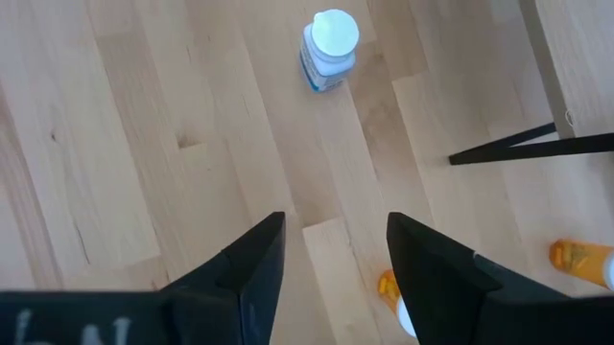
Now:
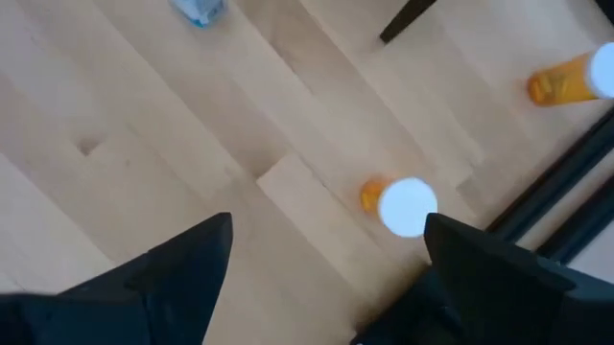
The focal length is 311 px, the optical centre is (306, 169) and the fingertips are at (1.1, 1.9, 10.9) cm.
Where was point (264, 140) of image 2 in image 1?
[323, 199]
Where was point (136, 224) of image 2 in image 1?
[192, 223]
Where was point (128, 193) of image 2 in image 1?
[197, 193]
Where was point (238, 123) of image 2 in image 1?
[309, 176]
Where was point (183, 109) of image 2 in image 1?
[272, 148]
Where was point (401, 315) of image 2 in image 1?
out of view
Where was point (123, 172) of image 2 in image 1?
[202, 175]
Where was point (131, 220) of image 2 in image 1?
[190, 218]
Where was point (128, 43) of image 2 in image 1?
[254, 80]
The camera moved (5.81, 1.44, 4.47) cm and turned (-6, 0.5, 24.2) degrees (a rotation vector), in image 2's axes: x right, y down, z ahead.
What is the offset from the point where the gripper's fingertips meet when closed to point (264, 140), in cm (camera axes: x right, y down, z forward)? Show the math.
In image 1: (323, 199)
Lens distortion: small
Without the rotation = (323, 199) rotated by (6, -0.5, -24.2) degrees = (324, 158)
Shift in x = 324 - 264 = 60 px
Pixels from centre = 324 - 306 = 18 px
Depth = (focal length × move right - pixels from centre × move ahead) / shift = (311 × 5.81 - 18 × 4.47) / 60 = (1806.91 - 80.46) / 60 = 1726.45 / 60 = 28.8 cm
Right of the camera = (x - centre x) × depth / focal length = (264 - 306) × 28.8 / 311 = -3.9 cm
Down from the camera = (y - centre y) × depth / focal length = (140 - 169) × 28.8 / 311 = -2.7 cm
Offset = (right, down, depth) - fingertips = (-3.9, -2.7, 28.8) - (1.1, 1.9, 10.9) = (-5.0, -4.6, 17.9) cm
Between the fingers? no
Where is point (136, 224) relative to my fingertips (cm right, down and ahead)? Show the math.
In image 1: (192, 223)
Lens distortion: small
Without the rotation = (192, 223) rotated by (6, -0.5, -24.2) degrees = (216, 233)
Shift in x = 216 - 136 = 80 px
Pixels from centre = 216 - 306 = -90 px
Depth = (focal length × move right - pixels from centre × move ahead) / shift = (311 × 5.81 - (-90) × 4.47) / 80 = (1806.91 - (-402.3)) / 80 = 2209.21 / 80 = 27.6 cm
Right of the camera = (x - centre x) × depth / focal length = (136 - 306) × 27.6 / 311 = -15.1 cm
Down from the camera = (y - centre y) × depth / focal length = (224 - 169) × 27.6 / 311 = 4.9 cm
Offset = (right, down, depth) - fingertips = (-15.1, 4.9, 27.6) - (1.1, 1.9, 10.9) = (-16.2, 3.0, 16.7) cm
Between the fingers? no
